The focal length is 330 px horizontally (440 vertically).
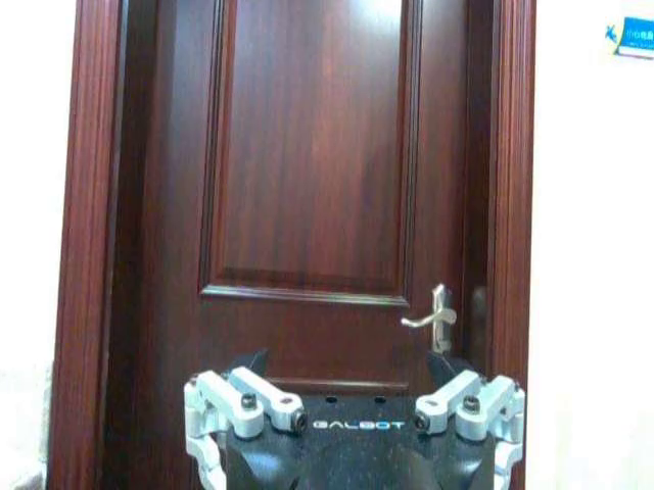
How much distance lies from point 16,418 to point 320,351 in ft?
1.667

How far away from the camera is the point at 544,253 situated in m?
0.642

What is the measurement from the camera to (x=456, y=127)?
0.732m

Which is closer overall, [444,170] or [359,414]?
[359,414]

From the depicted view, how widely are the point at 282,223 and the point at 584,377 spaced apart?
636 millimetres

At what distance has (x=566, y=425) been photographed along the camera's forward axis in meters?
0.636

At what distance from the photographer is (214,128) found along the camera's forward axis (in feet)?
2.243

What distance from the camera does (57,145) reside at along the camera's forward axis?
56.7 centimetres

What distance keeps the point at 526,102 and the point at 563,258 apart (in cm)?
23.9

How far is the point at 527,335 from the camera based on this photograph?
60.7cm

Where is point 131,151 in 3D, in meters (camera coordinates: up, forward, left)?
(0.137, 0.607, 0.371)

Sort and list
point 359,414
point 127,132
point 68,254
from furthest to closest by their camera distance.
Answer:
point 127,132
point 68,254
point 359,414

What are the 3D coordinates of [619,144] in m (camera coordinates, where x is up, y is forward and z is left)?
(0.160, 0.665, -0.577)

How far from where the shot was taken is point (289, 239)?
0.692m

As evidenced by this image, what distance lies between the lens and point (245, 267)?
0.681 metres

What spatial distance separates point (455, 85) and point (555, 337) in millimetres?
442

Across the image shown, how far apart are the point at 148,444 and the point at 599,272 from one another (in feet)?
3.041

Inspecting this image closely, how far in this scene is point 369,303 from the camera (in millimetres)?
702

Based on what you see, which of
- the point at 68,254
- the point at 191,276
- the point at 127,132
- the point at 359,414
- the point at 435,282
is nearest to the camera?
the point at 359,414

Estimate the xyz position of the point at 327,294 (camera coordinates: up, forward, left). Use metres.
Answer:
(-0.069, 0.695, 0.010)

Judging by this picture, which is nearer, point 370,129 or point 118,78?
point 118,78

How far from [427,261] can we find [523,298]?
0.188 m
